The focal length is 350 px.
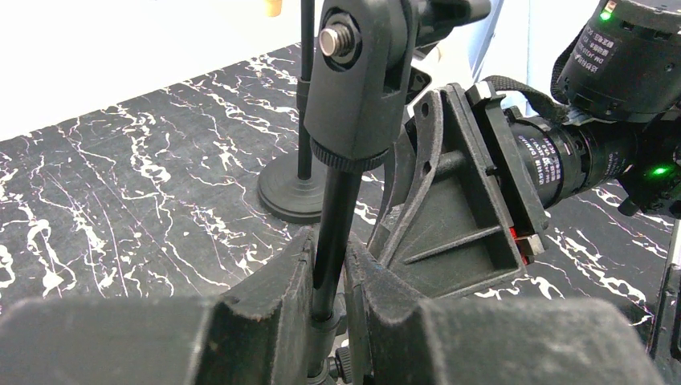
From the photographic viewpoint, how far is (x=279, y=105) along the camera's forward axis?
1.848ft

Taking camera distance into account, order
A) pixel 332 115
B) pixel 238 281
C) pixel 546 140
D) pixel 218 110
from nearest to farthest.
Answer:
pixel 332 115, pixel 546 140, pixel 238 281, pixel 218 110

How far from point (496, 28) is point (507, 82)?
27.6cm

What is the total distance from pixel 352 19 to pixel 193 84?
58.6 cm

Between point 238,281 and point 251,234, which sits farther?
point 251,234

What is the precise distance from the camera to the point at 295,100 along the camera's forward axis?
0.58 metres

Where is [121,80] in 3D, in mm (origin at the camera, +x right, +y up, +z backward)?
(-330, 179, -534)

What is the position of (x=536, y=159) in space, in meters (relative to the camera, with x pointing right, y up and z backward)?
(0.108, 0.020, -0.183)

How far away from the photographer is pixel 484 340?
3.1cm

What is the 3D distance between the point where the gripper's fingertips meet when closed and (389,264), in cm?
3.4

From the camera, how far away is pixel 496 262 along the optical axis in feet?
0.55

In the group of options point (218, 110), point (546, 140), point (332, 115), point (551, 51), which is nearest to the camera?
point (332, 115)

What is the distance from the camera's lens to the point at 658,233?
442 mm

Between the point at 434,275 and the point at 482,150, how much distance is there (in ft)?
0.21

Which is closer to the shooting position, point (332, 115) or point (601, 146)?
point (332, 115)

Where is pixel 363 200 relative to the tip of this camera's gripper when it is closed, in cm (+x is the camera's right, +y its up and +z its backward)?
(3.8, 1.3, -28.2)

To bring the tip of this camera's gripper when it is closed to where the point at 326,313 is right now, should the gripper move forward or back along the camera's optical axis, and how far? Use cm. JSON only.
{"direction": "back", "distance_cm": 1.8}

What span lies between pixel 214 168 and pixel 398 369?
0.43m

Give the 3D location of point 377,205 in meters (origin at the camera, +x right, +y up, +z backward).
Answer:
(0.053, -0.012, -0.428)

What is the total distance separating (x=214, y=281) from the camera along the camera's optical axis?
0.34 m

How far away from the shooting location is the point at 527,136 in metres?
0.19

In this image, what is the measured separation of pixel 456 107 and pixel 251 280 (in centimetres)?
13.2

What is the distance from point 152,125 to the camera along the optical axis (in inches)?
19.45

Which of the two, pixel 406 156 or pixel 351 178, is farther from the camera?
pixel 406 156

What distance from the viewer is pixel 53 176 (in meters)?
0.41

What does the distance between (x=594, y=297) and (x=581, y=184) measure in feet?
0.78

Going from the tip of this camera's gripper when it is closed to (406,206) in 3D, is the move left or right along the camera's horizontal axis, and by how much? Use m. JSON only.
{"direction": "right", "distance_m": 0.038}
